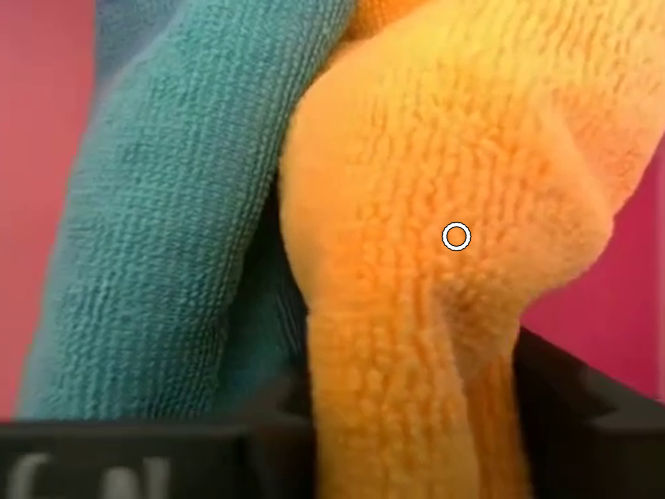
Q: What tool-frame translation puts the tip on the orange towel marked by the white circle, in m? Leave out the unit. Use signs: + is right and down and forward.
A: 0.001, -0.034, -0.030
